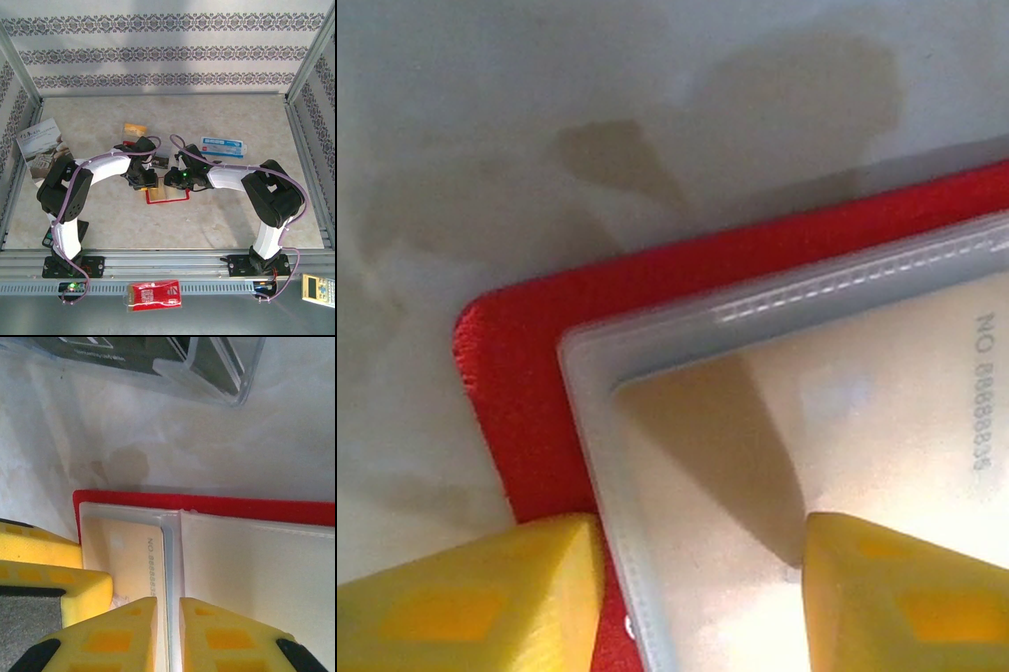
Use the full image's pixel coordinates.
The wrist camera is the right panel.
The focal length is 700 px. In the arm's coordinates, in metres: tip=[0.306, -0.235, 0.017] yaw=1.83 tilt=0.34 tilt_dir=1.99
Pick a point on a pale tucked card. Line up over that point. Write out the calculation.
Pale tucked card: pixel (846, 427)
Going straight down, the gripper lands at: (698, 546)
Gap right in the image: about 0.019 m
Gap up in the image: about 0.017 m
Image right, in the arm's axes = (cos(yaw), sin(yaw)) = (cos(1.83), sin(1.83)) = (-0.256, 0.967)
Image up, in the arm's axes = (-sin(yaw), cos(yaw)) = (-0.967, -0.256)
Move = gap right * image right + gap up * image up = 0.019 * (-0.256, 0.967) + 0.017 * (-0.967, -0.256) = (-0.021, 0.014) m
Goal = tip + move = (0.306, -0.235) + (-0.021, 0.014) = (0.285, -0.221) m
Length of the move = sqrt((-0.021)^2 + 0.014^2) = 0.025 m
Lined up before moving (within 0.02 m)? 0.025 >= 0.02, so no
